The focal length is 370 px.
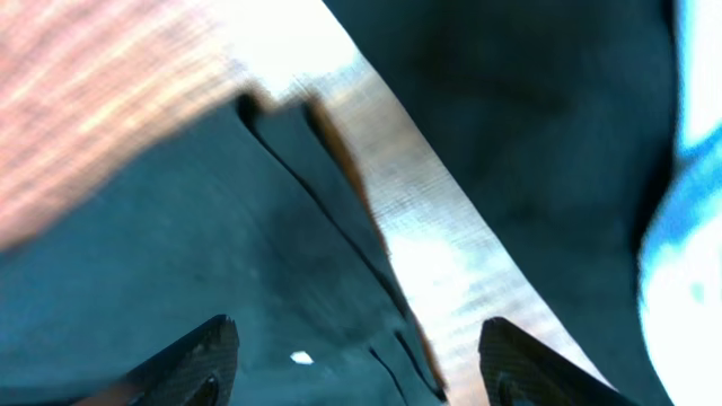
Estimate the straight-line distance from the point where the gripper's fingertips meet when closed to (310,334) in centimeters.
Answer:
8.1

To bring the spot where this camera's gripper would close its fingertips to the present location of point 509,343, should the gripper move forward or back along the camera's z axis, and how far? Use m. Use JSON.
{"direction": "back", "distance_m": 0.017}

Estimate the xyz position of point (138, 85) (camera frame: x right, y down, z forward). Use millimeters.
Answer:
(-74, -39, 122)

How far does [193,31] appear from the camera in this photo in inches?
4.42

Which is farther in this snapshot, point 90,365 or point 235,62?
point 90,365

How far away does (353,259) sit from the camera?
5.80 inches

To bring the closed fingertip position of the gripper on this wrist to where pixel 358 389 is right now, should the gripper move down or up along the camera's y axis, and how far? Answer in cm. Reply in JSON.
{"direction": "down", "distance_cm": 6.0}

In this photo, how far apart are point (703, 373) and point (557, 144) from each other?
0.119 m

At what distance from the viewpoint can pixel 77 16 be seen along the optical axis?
11.4cm

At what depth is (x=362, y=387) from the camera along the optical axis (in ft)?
0.596

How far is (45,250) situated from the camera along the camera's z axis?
16.2 centimetres

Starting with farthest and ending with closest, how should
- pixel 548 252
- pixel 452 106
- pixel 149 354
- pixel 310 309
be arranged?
pixel 149 354 > pixel 310 309 > pixel 548 252 > pixel 452 106

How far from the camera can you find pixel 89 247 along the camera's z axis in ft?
0.518

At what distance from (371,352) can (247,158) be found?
10.4 cm

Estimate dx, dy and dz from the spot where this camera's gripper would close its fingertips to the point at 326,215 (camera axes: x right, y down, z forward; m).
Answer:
(-0.012, -0.029, 0.044)

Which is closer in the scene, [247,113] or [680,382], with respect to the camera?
[247,113]

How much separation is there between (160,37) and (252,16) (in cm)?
3.1

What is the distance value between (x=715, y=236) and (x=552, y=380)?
81 millimetres

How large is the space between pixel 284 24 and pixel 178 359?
9.3 centimetres

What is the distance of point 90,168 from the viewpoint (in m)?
0.140

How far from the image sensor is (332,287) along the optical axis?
155 mm

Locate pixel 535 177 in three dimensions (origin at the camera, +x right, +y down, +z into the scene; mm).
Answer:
(59, -8, 121)

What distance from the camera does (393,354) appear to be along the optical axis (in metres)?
0.169

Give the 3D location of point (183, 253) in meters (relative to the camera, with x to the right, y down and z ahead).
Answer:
(-0.074, 0.022, 0.154)

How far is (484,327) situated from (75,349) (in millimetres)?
208

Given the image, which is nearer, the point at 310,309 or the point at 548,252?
the point at 548,252

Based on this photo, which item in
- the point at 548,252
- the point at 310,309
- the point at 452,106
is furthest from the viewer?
the point at 310,309
